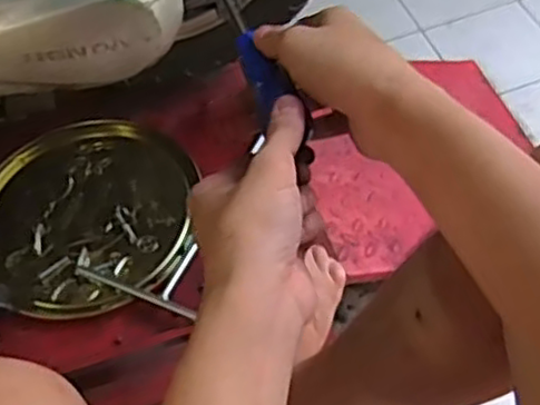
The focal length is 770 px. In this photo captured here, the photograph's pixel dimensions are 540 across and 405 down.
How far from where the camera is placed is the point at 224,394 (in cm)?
33.0

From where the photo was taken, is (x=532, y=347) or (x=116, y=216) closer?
(x=532, y=347)

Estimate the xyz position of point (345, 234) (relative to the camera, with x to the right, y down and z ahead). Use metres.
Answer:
(0.101, 0.042, 1.025)

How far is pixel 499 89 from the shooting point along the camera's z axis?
1368 millimetres

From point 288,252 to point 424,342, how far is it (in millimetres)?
189

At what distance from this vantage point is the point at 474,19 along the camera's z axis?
1.451m

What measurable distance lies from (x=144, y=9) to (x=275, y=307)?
36.5 centimetres

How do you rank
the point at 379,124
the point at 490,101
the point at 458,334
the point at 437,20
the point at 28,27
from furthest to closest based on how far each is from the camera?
1. the point at 437,20
2. the point at 490,101
3. the point at 28,27
4. the point at 458,334
5. the point at 379,124

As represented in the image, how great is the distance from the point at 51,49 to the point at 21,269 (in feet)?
0.953

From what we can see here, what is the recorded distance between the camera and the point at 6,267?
0.828 m

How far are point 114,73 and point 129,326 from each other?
0.860 ft

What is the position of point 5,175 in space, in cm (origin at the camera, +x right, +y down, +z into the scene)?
(-31.1, -3.2, 89.4)

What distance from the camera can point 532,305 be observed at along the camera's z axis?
34.6cm

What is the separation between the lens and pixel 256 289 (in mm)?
353

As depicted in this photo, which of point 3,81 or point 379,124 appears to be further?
point 3,81

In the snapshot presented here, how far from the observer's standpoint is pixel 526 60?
1390mm

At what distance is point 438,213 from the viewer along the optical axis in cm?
38.8

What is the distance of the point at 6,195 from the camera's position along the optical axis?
89.0 centimetres

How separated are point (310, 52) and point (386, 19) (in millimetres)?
1118

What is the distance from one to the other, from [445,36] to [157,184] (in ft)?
2.563

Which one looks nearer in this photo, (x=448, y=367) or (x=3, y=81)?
(x=448, y=367)

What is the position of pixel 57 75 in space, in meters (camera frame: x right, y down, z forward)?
(-0.182, -0.109, 0.655)

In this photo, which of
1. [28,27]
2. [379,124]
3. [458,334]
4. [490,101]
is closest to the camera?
[379,124]
